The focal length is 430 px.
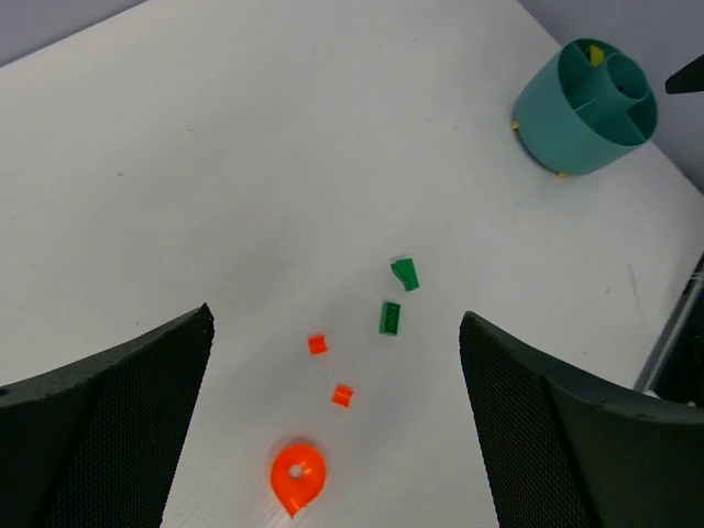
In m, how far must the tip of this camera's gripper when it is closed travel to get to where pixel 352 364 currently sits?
0.276

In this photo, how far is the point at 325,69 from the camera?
0.501 meters

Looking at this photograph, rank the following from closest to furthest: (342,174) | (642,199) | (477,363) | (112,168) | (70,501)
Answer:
(70,501) → (477,363) → (112,168) → (342,174) → (642,199)

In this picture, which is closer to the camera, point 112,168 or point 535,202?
point 112,168

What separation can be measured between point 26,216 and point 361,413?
0.343 meters

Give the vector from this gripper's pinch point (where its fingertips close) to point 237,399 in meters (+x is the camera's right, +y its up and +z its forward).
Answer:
(-0.093, -0.099, 0.226)

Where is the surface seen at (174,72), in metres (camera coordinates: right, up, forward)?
(-0.183, 0.202, 0.443)

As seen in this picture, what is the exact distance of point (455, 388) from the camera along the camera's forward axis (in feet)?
1.442

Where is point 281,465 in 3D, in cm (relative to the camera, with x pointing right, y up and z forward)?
(-5.8, -16.7, 35.9)

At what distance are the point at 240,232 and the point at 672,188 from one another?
624mm

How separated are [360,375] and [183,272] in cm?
19.1

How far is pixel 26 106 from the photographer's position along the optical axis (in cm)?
39.1

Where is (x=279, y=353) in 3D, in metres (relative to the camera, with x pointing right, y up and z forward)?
(-0.065, -0.080, 0.397)

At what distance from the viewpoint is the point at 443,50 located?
1.859 ft

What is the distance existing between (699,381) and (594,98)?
36.9 cm

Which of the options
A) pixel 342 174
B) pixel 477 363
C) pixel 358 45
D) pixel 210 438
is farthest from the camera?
pixel 358 45

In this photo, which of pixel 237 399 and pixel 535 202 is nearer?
pixel 237 399

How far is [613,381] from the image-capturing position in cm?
50.2

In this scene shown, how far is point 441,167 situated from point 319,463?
13.69 inches

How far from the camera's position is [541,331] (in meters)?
0.490

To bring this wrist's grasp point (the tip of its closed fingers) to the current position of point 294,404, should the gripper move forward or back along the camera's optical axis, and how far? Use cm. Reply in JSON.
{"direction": "forward", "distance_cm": 23.9}

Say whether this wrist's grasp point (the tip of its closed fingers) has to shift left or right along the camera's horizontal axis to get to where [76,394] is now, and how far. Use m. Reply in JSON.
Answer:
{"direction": "left", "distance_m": 0.044}

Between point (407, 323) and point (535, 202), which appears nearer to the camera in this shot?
point (407, 323)

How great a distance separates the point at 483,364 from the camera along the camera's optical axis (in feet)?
0.398

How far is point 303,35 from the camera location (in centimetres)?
50.5

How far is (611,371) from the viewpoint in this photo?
19.88 inches

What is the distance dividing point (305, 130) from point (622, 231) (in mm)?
438
